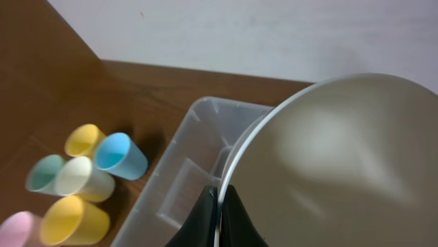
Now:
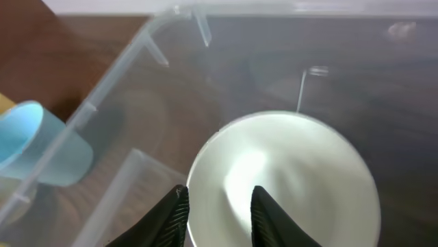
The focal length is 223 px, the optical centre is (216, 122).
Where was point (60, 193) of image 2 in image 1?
[129, 184]
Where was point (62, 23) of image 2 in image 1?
[106, 67]
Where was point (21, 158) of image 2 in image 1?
[119, 165]
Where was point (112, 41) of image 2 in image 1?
[148, 85]
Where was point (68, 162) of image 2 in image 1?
[137, 166]
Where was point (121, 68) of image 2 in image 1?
[183, 125]
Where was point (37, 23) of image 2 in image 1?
[86, 66]
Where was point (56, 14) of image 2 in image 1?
[100, 58]
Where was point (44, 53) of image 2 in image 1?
[96, 91]
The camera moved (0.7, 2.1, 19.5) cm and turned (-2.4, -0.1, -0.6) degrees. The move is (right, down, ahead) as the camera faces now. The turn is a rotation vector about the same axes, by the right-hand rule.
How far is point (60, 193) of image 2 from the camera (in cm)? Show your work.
Same point in image 1: (129, 184)
Lens distortion: small
Without the rotation = (129, 184) rotated by (2.4, 0.1, 0.6) degrees = (130, 173)
Disparity in x = 130 - 60 = 70 px
Pixels from centre = 130 - 216 = -86 px
Depth = (focal length × move right - pixels from centre × move ahead) / disparity = (223 × 0.7 - (-86) × 19.5) / 70 = (156.1 - (-1677)) / 70 = 1833.1 / 70 = 26.2 cm
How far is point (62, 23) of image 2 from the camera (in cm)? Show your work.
Same point in image 1: (106, 67)
Lens distortion: small
Without the rotation = (106, 67) rotated by (2.4, 0.1, 0.6) degrees = (106, 56)
Disparity in x = 106 - 62 = 44 px
Pixels from centre = 106 - 216 = -110 px
Depth = (focal length × move right - pixels from centre × move ahead) / disparity = (223 × 0.7 - (-110) × 19.5) / 44 = (156.1 - (-2145)) / 44 = 2301.1 / 44 = 52.3 cm
